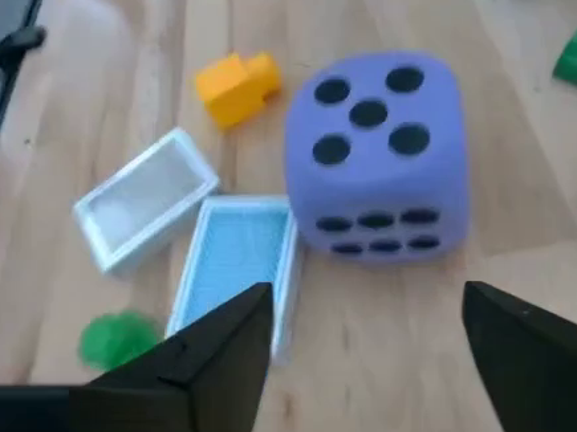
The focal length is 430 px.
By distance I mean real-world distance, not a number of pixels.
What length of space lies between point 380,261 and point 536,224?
84 mm

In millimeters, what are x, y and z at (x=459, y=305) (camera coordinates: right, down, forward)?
(87, 45, 209)

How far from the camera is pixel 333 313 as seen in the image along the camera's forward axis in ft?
0.751

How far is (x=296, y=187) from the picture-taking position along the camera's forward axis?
0.185 meters

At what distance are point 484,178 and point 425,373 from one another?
11.3cm

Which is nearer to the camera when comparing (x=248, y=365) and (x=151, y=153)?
(x=248, y=365)

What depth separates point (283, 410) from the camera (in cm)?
21.5

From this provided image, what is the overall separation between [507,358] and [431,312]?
0.138 meters

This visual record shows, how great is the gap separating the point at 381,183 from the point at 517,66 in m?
0.167

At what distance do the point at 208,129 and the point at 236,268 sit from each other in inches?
5.07

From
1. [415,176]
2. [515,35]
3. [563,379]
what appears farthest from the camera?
[515,35]

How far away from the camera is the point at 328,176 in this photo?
0.175 metres

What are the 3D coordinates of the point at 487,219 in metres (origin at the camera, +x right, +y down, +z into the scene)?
(0.108, 0.002, 0.224)

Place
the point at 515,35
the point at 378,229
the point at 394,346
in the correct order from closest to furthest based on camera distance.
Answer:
the point at 378,229 < the point at 394,346 < the point at 515,35

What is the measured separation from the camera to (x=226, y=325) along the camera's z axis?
0.258ft

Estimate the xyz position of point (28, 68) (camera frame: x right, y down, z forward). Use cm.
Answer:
(-25.5, -14.6, 44.6)

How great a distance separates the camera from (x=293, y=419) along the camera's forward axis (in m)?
0.211

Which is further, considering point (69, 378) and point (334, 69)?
point (69, 378)

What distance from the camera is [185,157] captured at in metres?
0.294

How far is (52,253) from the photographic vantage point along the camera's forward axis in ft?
1.044

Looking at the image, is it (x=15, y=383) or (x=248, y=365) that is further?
(x=15, y=383)

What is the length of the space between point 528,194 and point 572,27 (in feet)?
0.421

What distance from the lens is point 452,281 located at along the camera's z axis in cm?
21.5
